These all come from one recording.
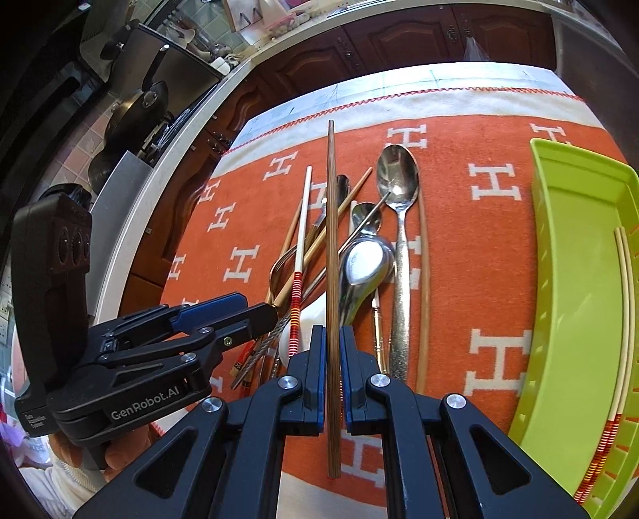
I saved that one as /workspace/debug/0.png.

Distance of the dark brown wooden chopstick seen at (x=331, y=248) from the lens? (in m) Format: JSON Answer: {"value_m": 0.139}
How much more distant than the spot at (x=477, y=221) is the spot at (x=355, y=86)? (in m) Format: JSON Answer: {"value_m": 0.172}
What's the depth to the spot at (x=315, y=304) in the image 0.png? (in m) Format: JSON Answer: {"value_m": 0.187}
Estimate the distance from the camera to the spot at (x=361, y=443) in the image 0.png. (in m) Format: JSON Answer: {"value_m": 0.145}
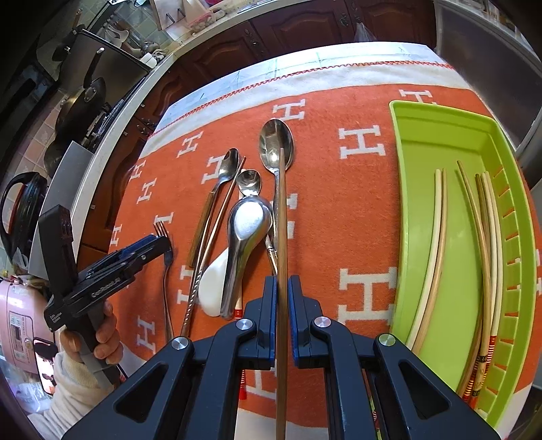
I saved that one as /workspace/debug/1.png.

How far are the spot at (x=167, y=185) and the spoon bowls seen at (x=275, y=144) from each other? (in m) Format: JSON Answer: {"value_m": 0.195}
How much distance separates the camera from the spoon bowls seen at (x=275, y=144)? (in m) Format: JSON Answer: {"value_m": 0.203}
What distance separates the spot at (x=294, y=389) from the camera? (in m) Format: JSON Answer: {"value_m": 0.137}
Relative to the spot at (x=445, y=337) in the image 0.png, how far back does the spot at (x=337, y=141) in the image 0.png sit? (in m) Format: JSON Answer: {"value_m": 0.131}
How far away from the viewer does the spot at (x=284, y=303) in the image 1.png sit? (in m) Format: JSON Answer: {"value_m": 0.117}
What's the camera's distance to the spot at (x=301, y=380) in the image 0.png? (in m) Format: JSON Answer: {"value_m": 0.079}
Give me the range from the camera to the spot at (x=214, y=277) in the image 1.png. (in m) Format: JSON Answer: {"value_m": 0.180}
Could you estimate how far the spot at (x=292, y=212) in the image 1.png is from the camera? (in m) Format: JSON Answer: {"value_m": 0.192}
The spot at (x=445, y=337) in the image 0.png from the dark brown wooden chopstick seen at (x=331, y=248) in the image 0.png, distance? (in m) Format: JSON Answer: {"value_m": 0.097}
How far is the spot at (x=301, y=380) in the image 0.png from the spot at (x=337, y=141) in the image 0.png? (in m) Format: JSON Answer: {"value_m": 0.289}
